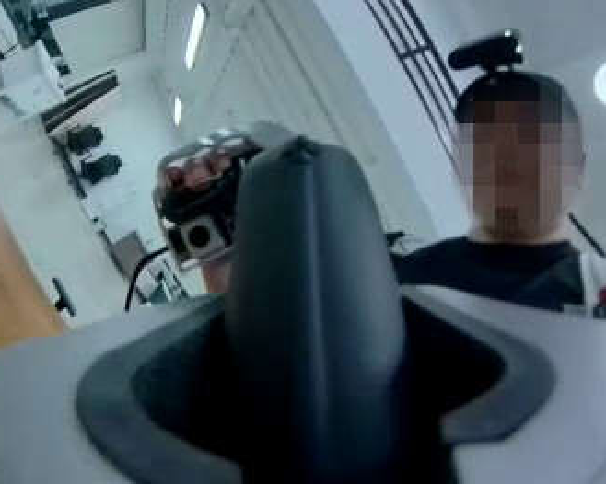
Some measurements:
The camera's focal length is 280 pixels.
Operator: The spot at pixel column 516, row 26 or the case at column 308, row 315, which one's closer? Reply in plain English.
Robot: I'd say the case at column 308, row 315.
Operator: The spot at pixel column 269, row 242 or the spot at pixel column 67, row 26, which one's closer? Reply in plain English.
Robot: I'd say the spot at pixel column 269, row 242.
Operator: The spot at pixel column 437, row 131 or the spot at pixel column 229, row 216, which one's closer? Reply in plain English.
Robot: I'd say the spot at pixel column 229, row 216.
